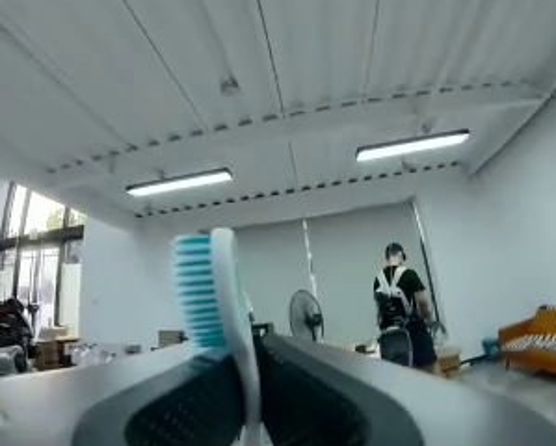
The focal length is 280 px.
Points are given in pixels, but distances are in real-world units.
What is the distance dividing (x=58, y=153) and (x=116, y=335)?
9.940 ft

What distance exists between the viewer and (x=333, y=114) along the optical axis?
7.422 ft

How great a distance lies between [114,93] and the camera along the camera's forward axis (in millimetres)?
1766

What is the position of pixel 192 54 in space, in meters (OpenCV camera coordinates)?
(-0.544, -1.084, 1.568)

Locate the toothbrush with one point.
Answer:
(214,339)

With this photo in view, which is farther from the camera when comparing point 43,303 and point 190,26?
point 43,303

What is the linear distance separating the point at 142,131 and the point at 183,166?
81.2cm

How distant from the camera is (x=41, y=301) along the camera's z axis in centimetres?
463.5

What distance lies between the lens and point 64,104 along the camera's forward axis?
1742mm

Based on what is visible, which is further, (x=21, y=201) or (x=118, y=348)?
(x=21, y=201)

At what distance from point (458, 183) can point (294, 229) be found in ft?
8.45

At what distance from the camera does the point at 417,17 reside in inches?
56.46

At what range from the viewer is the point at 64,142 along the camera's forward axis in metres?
2.19

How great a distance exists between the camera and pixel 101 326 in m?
4.03

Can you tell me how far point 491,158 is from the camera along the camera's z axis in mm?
3256

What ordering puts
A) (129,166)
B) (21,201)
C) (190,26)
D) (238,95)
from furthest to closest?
(21,201) → (129,166) → (238,95) → (190,26)

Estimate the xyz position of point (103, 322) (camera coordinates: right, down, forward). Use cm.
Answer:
(-284.8, 169.8, 404.2)

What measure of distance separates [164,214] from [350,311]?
3.23 metres
